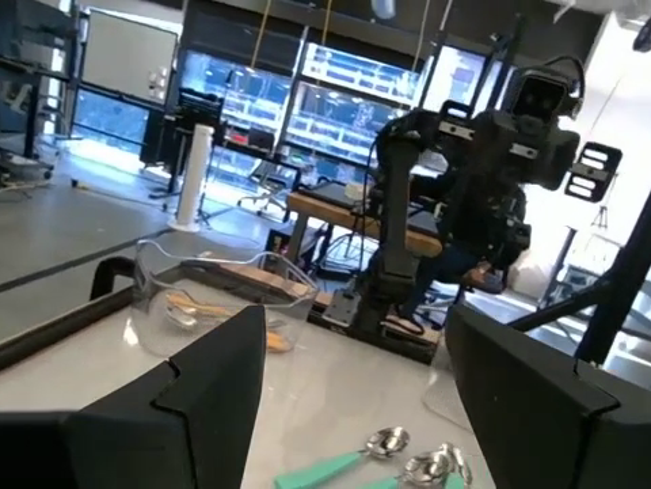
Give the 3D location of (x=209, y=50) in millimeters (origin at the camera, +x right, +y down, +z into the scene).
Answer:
(-1251, -2080, 4701)

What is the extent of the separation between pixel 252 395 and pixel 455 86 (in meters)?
4.803

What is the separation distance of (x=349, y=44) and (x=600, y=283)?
4.360 metres

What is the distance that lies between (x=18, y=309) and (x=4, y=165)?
2.050 metres

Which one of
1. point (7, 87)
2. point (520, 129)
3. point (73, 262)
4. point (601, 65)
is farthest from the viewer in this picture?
point (601, 65)

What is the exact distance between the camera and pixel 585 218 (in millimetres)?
3852

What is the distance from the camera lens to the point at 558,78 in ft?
1.481

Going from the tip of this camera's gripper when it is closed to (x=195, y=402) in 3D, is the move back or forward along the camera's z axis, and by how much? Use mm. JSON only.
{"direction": "back", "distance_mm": 48}

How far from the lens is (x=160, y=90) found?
4745mm

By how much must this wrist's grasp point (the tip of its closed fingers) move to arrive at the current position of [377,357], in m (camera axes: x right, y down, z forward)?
(0.079, 0.169, 0.625)

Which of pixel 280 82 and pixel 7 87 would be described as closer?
pixel 7 87

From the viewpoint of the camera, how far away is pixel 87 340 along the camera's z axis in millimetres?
546

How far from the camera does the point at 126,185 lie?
428.7 cm

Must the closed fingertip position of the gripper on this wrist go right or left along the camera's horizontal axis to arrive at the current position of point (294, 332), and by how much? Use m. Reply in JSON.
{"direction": "left", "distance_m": 0.058}

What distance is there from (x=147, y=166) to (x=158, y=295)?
465.5 centimetres

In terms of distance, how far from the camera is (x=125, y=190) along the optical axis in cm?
407.6

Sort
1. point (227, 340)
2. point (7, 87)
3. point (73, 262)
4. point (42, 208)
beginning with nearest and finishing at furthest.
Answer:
point (227, 340) → point (73, 262) → point (42, 208) → point (7, 87)

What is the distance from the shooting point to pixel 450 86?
4.429m

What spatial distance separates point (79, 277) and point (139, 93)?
3085 millimetres

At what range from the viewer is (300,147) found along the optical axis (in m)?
4.674

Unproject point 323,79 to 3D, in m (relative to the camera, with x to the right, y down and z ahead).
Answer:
(-0.024, -1.710, 4.568)

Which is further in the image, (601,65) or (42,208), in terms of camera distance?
(601,65)

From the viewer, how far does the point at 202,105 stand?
3894 mm

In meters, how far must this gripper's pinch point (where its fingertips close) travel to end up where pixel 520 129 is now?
0.397

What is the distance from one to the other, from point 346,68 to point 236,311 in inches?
169.66

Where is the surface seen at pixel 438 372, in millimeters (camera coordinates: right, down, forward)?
(190, 216, 740)

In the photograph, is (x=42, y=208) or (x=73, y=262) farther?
(x=42, y=208)
